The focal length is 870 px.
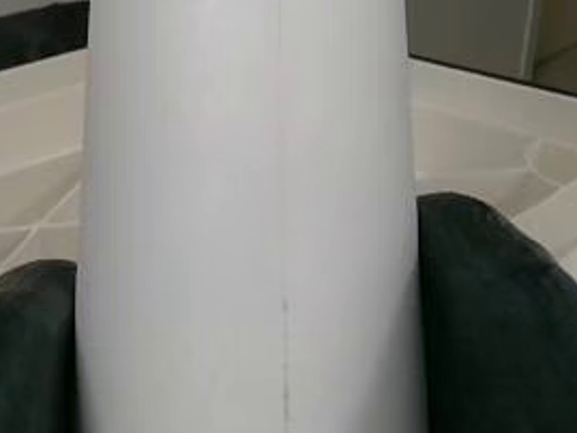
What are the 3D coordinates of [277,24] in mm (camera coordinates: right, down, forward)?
(-1, -17, 76)

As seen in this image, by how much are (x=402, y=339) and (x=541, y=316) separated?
0.041ft

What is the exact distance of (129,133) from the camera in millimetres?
77

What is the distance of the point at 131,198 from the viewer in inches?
2.99

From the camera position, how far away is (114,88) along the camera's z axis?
0.260 feet

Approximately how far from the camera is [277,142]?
0.244 ft

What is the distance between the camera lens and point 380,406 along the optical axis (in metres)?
0.076

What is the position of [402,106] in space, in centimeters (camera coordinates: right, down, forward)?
(1.1, -1.1, 8.4)

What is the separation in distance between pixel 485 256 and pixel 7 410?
4.3 centimetres

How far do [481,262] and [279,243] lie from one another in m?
0.018

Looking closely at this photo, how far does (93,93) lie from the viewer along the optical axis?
0.271 ft

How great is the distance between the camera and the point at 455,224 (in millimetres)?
85

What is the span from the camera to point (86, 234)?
0.081m

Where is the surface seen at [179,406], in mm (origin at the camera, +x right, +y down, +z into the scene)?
(-9, 16, 71)

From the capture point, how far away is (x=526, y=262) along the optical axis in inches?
3.10
